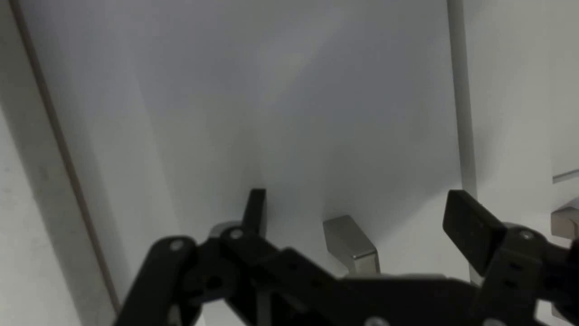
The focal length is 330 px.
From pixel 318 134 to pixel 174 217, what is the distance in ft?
0.269

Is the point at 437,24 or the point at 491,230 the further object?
the point at 437,24

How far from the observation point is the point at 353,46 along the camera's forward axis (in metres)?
0.168

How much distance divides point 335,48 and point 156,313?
13.8cm

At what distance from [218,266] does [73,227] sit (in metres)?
0.077

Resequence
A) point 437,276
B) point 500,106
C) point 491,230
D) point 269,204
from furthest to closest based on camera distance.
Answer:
1. point 500,106
2. point 269,204
3. point 491,230
4. point 437,276

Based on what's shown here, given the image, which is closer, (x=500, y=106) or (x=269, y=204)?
(x=269, y=204)

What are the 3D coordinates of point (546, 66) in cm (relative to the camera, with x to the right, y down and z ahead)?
(15.4, -5.9, 20.1)

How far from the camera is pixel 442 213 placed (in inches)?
7.79

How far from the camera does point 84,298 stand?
144 mm

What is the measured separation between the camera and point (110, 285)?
159 mm

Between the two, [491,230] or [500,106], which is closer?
[491,230]

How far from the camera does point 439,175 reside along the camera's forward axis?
7.61 inches

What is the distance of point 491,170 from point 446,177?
0.032m

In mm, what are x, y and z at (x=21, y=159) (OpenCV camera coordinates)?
(-102, -2, 126)

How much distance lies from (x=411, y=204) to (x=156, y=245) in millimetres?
141

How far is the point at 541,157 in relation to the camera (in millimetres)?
211

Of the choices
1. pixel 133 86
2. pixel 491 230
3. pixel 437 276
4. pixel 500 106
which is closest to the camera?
pixel 437 276

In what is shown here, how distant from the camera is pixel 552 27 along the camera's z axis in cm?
19.7

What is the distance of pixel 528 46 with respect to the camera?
195mm

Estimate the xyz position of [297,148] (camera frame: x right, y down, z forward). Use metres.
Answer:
(0.003, -0.008, 0.169)

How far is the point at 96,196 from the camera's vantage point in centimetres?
15.1

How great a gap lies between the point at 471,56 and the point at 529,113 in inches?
2.19
